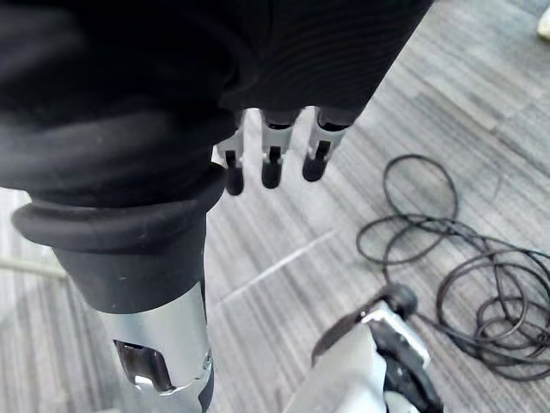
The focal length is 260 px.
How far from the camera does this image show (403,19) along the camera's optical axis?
0.06m

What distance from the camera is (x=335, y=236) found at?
491 mm

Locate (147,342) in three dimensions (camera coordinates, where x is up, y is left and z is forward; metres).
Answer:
(-0.032, 0.031, 0.066)

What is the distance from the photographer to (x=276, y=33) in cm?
6.0

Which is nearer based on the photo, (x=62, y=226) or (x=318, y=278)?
(x=62, y=226)

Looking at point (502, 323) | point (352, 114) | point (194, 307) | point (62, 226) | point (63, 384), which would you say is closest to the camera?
point (62, 226)

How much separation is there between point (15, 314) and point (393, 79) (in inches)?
42.64

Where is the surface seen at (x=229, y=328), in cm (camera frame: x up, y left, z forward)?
(-20.6, 7.2, 47.5)

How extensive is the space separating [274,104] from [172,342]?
0.263ft

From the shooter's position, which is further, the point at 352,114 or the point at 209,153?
the point at 352,114

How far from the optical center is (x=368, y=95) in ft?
0.31

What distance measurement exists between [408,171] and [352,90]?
1.585ft

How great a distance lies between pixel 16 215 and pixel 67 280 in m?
0.75

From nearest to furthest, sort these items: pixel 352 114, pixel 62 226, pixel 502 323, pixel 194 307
pixel 62 226 < pixel 194 307 < pixel 352 114 < pixel 502 323

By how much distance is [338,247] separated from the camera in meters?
0.48

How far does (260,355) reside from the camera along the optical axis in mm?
443

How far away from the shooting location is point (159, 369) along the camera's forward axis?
71 mm

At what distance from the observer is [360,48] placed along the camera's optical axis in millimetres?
71

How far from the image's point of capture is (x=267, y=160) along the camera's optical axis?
18.8 centimetres

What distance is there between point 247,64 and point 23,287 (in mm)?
908

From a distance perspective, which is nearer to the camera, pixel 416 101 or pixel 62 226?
pixel 62 226

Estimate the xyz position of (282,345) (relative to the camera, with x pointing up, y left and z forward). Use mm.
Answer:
(-220, -24, 440)
